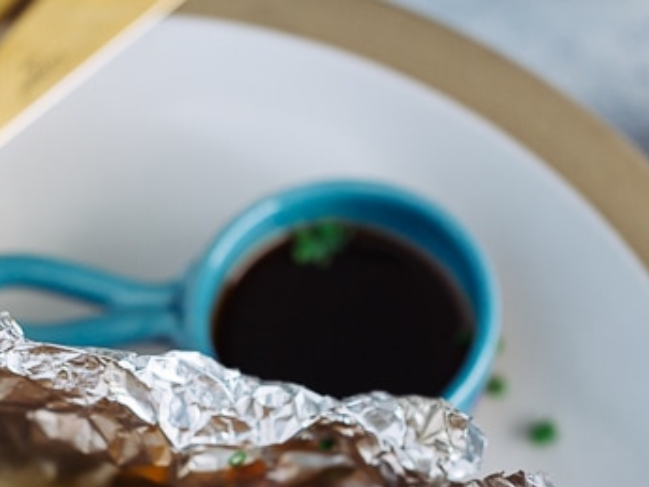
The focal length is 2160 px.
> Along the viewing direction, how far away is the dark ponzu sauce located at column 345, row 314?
0.434 meters.
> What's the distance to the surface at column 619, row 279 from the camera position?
0.449 meters.
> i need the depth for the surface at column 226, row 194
0.472 meters.
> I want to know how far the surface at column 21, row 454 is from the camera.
0.414 meters.
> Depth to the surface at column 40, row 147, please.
0.470 meters.
